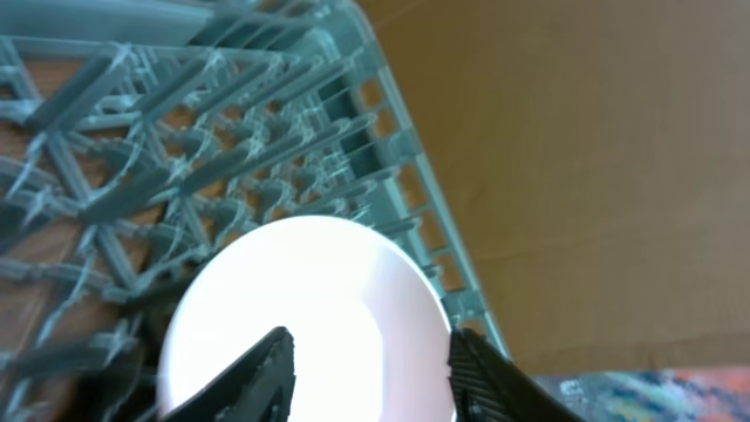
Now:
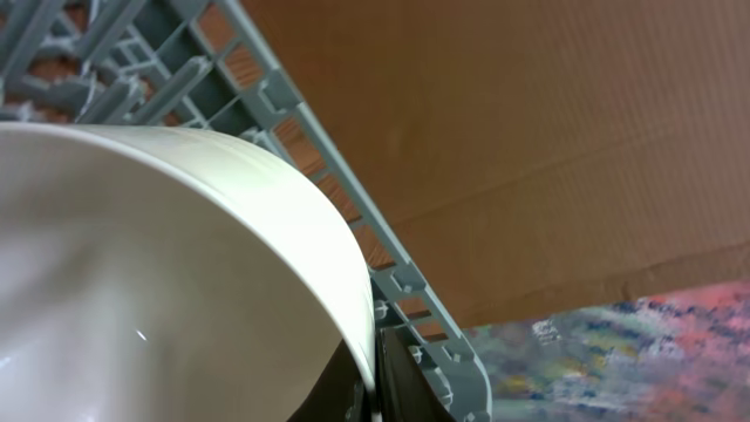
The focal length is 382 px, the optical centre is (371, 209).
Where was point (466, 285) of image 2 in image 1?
[505, 333]
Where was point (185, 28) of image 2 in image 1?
[347, 91]
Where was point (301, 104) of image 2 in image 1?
[420, 155]
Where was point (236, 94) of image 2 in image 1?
[372, 140]
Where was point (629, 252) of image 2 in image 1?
[657, 324]
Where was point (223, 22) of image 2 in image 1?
[377, 92]
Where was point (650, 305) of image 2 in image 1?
[674, 380]
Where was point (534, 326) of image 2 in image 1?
[562, 384]
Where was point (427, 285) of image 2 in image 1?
[487, 312]
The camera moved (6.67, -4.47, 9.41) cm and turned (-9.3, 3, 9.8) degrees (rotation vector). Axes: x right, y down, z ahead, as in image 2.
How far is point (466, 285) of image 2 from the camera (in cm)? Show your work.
Match in image 1: (505, 333)
Lens distortion: small
With the camera's turn undone = (505, 333) rotated by (9.3, -3, -9.8) degrees = (492, 245)
Shift in y = 245 - 285 = -40 px
Pixels from centre = 245 - 209 = 36 px
Depth = (focal length · move down - pixels from centre · move ahead) / shift = (382 · (-4.47) - 36 · 9.41) / (-40) = (-1707.54 - 338.76) / (-40) = -2046.3 / (-40) = 51.2 cm
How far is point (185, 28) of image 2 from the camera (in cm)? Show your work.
Match in image 1: (347, 91)
Lens distortion: small
With the camera's turn undone = (347, 91) rotated by (9.3, -3, -9.8) degrees = (298, 26)
Shift in x = 298 - 185 = 113 px
Pixels from centre = 298 - 371 = -73 px
Depth = (focal length · move right - pixels from centre · move ahead) / shift = (382 · 6.67 - (-73) · 9.41) / 113 = (2547.94 - (-686.93)) / 113 = 3234.87 / 113 = 28.6 cm
